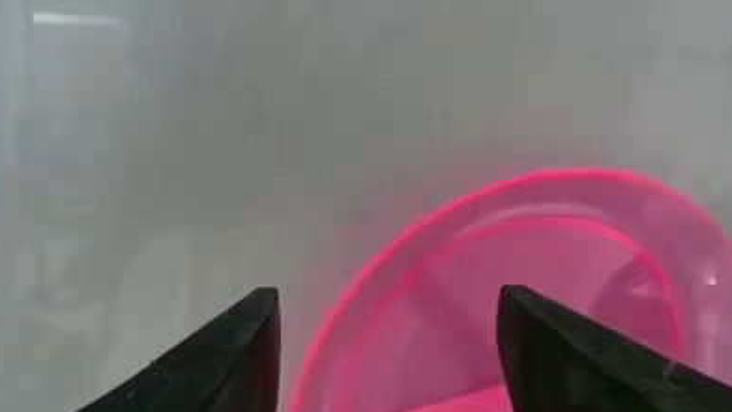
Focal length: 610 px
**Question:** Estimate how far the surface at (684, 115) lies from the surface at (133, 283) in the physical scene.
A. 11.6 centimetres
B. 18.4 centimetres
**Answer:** B

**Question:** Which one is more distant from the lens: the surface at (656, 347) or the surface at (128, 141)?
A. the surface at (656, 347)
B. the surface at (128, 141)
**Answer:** A

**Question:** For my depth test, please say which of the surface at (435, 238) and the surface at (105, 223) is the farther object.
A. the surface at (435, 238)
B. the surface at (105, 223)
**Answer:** A

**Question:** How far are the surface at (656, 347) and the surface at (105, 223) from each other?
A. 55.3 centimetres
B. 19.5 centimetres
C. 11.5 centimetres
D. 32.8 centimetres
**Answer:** B

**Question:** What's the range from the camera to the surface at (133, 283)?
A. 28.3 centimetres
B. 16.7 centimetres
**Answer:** B

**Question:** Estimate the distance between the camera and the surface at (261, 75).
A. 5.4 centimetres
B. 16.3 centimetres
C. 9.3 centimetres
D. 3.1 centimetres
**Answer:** B

